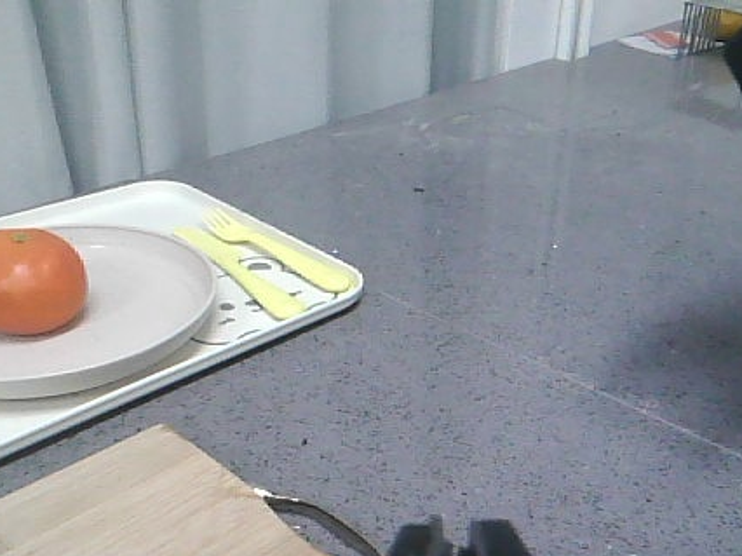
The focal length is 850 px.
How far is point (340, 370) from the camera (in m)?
0.526
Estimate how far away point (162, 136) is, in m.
0.784
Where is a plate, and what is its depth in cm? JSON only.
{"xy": [152, 286], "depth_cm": 59.2}
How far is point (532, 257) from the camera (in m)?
0.675
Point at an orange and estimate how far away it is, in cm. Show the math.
Position in the image: (21, 283)
Edge pixels: (21, 229), (21, 333)
Size in the image = 333 - 229 = 104 px
Actual size: about 6.3 cm
Distance = focal length * actual size / size in the image = 850 * 6.3 / 104 = 51.5 cm
